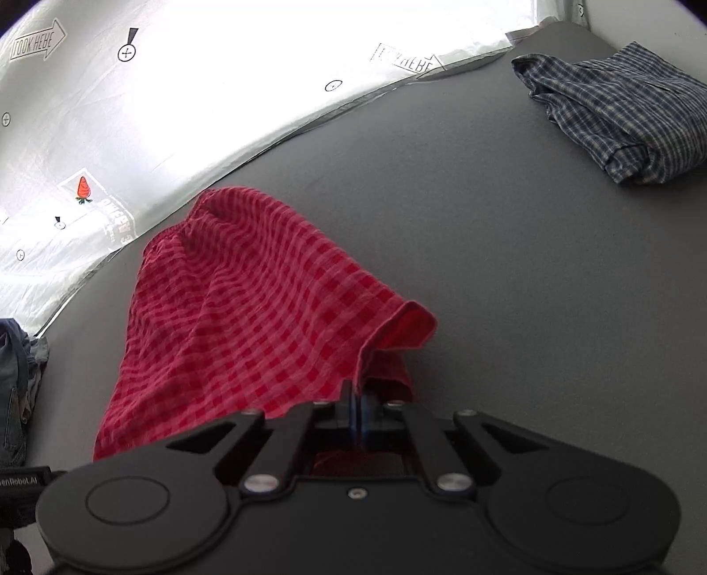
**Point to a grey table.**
(x=508, y=221)

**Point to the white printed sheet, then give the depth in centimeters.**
(x=199, y=89), 36 cm

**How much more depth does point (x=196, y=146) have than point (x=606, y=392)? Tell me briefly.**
Just about 31 cm.

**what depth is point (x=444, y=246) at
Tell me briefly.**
Maybe 23 cm.

